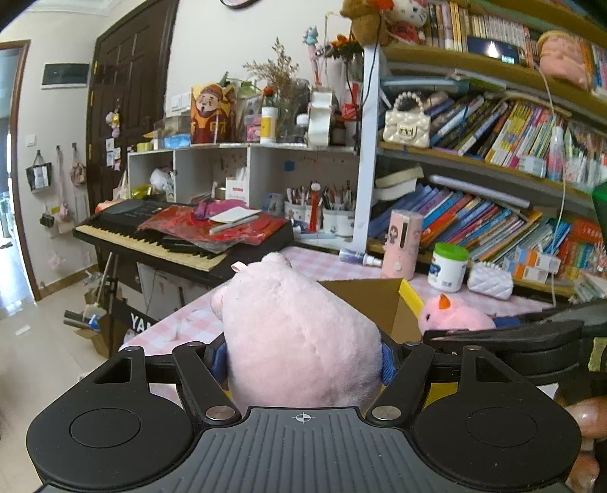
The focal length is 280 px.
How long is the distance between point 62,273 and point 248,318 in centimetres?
263.1

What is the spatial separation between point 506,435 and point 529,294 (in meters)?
0.815

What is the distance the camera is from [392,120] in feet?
2.089

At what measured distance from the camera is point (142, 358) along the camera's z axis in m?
0.079

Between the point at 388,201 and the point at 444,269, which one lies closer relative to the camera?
the point at 444,269

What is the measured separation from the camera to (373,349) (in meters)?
0.108

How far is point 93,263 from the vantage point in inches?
80.83

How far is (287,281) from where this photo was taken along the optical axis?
12.1 cm

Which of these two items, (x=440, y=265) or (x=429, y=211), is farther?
(x=429, y=211)

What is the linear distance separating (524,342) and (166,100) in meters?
1.723

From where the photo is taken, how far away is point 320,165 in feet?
3.439

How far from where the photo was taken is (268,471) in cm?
4.2

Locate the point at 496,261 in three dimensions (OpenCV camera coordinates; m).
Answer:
(0.554, -0.001, 0.685)

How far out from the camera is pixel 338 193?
3.148 ft

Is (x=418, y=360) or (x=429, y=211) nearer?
(x=418, y=360)

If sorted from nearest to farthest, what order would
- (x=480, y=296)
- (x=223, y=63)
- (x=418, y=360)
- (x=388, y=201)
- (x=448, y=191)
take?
(x=418, y=360) < (x=480, y=296) < (x=448, y=191) < (x=388, y=201) < (x=223, y=63)

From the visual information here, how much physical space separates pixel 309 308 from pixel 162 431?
0.239ft

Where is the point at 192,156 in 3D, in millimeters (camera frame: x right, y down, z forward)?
(-488, -455, 1100)

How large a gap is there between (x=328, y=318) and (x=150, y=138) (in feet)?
4.861

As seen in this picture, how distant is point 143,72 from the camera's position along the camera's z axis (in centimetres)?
126.8

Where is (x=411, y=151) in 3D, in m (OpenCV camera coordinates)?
(0.271, -0.282, 0.650)

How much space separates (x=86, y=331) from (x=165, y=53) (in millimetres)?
1599

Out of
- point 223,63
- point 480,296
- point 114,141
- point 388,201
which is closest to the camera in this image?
point 480,296
